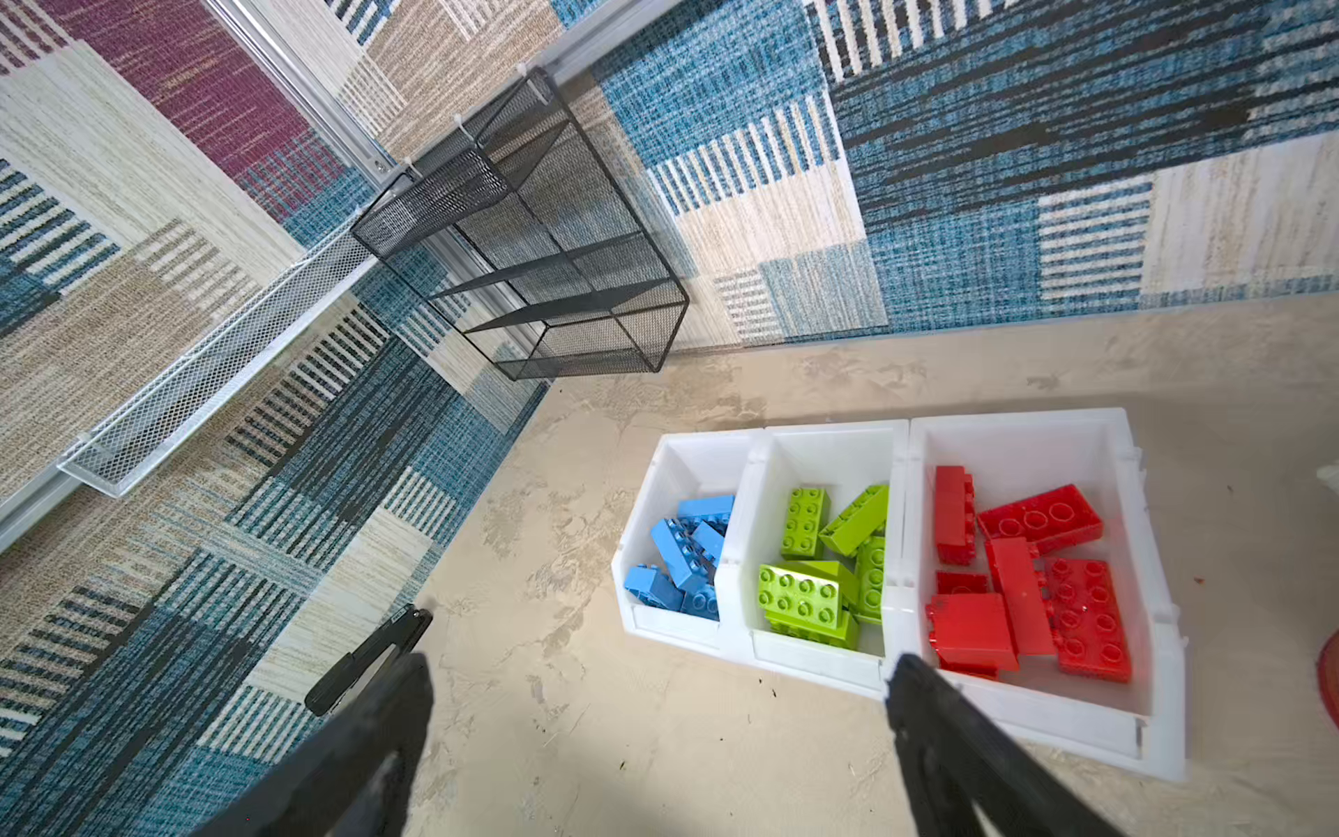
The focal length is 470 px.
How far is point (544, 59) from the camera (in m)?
0.45
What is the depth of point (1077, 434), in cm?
30.6
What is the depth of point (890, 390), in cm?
48.7
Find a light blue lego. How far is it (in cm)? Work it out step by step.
Location: (681, 553)
Edge pixels: (666, 519), (694, 576)
Apparent span = sqrt((694 - 666)^2 + (576 - 519)^2) = 64 px
Actual span ≈ 5.7 cm
Depth = focal length * actual span / apparent span = 470 * 5.7 / 64 = 41.9 cm
